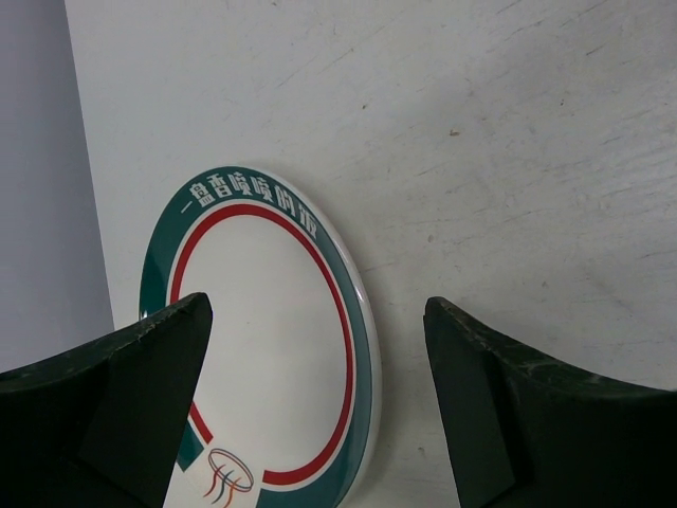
The spot at (547, 359) appears at a camera distance of 88mm.
The camera is separated from the spot at (143, 109) by 325mm.
The camera's distance to the spot at (415, 122) comes out to 177mm.
The spot at (314, 404) is at a depth of 216mm.
Measured from the camera, the closer of the spot at (583, 435) and the spot at (29, 73) is the spot at (583, 435).
Taking depth into account, the spot at (583, 435) and the spot at (62, 419) are 80mm apart.
